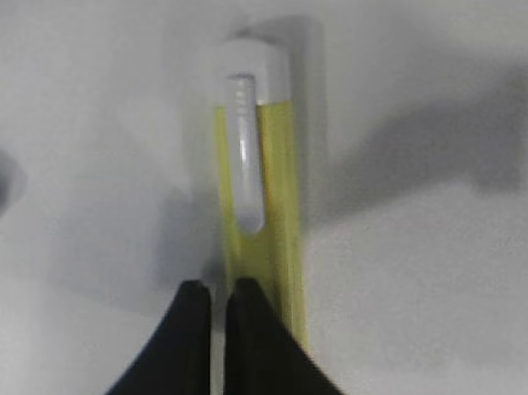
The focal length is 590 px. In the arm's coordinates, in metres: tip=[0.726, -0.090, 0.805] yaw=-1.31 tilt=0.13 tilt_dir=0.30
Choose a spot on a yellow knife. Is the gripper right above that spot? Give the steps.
Yellow knife: pixel (262, 198)
Where the gripper would land: (212, 279)
Error right in the picture: about 0.011 m
Error up in the picture: about 0.020 m
Picture right, in the arm's axes = (cos(yaw), sin(yaw)) = (cos(-1.31), sin(-1.31)) = (0.258, -0.966)
Picture up, in the arm's axes = (-sin(yaw), cos(yaw)) = (0.966, 0.258)
Move = error right * picture right + error up * picture up = 0.011 * (0.258, -0.966) + 0.020 * (0.966, 0.258) = (0.022, -0.005) m
New position = tip + move = (0.726, -0.090) + (0.022, -0.005) = (0.748, -0.095) m
Length of the move = sqrt(0.022^2 + (-0.005)^2) = 0.023 m
Lined up (within 0.02 m)? 0.023 >= 0.02, so no
